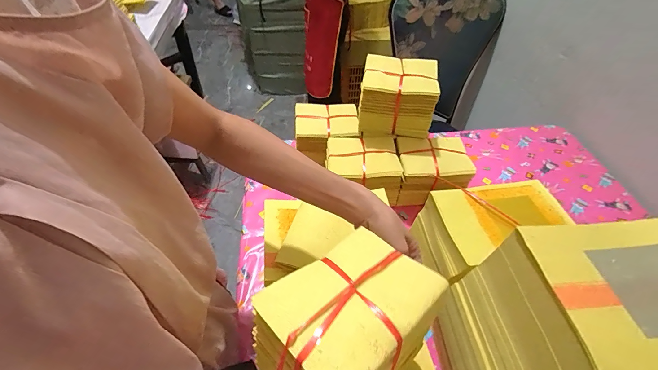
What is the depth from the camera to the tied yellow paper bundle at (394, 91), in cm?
72.8
